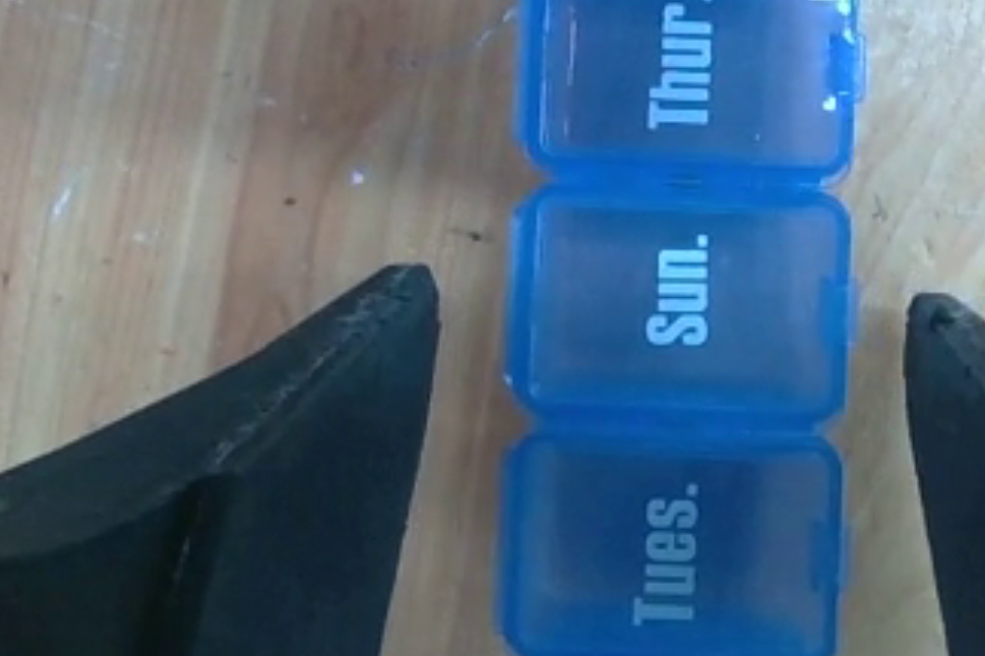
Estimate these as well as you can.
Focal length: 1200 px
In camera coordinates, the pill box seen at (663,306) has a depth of 13.7 centimetres.
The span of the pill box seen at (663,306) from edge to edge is 2.6 centimetres.
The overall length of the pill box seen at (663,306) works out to 3.9 centimetres.
